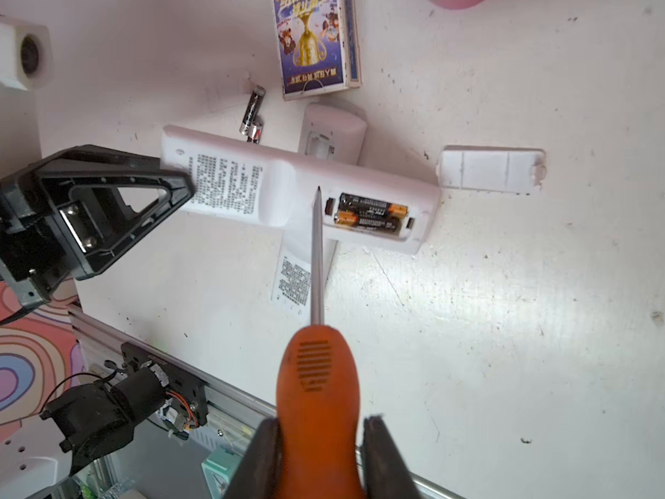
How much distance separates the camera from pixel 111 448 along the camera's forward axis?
472 mm

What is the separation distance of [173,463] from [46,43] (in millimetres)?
636

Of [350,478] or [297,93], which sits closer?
[350,478]

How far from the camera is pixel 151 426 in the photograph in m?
0.643

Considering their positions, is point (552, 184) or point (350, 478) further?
point (552, 184)

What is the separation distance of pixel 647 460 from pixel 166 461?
67.4 cm

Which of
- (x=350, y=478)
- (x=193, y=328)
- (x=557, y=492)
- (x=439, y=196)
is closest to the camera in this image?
(x=350, y=478)

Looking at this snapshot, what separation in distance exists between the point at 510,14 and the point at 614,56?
5.6cm

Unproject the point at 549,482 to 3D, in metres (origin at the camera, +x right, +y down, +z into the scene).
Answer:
(0.157, 0.157, 0.277)

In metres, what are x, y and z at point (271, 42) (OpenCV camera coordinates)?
(-0.050, -0.158, 0.288)

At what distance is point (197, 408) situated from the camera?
513mm

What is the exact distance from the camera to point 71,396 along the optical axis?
465 mm

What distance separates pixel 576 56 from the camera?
0.634ft

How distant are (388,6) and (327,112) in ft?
0.247

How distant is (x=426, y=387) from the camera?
1.019ft

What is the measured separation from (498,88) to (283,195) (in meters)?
0.144

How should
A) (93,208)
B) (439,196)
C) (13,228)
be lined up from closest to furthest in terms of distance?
(13,228) → (93,208) → (439,196)

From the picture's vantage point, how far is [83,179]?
207 mm

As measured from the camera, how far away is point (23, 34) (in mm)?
182

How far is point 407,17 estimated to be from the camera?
0.753 ft

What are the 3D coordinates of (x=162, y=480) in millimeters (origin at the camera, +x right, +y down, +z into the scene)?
(-312, 394, 682)

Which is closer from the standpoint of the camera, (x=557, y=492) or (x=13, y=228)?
(x=13, y=228)

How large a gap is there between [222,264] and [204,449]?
31.1 centimetres
